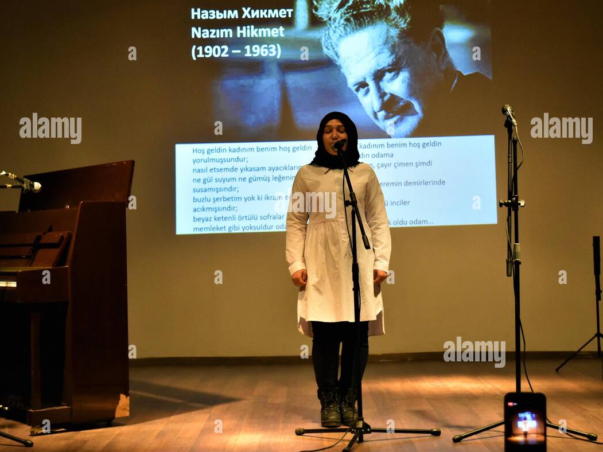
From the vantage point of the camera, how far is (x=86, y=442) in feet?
11.8

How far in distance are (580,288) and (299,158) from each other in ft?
8.99

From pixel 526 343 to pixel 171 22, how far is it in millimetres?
4309

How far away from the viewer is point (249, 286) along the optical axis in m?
6.38

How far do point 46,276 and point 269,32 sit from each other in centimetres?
348

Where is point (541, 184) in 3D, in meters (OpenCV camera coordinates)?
(2.14, -0.37, 6.38)

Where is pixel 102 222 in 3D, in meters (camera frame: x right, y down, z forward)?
(-1.11, -0.02, 3.99)

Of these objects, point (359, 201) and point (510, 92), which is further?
point (510, 92)

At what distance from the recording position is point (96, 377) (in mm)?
3923

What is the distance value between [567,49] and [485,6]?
82cm

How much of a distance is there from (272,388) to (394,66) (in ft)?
9.98

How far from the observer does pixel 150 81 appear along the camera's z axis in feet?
21.1

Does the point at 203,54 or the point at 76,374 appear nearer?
the point at 76,374

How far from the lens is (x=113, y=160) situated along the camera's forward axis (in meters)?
6.38

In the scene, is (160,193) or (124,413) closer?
(124,413)

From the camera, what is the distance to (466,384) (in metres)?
5.09

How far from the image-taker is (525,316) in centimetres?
632

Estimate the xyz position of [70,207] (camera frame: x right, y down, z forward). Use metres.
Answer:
(-1.37, -0.11, 4.25)

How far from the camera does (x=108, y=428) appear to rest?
392cm

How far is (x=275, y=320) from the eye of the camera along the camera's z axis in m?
6.36

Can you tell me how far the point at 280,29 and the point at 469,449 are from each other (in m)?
4.31
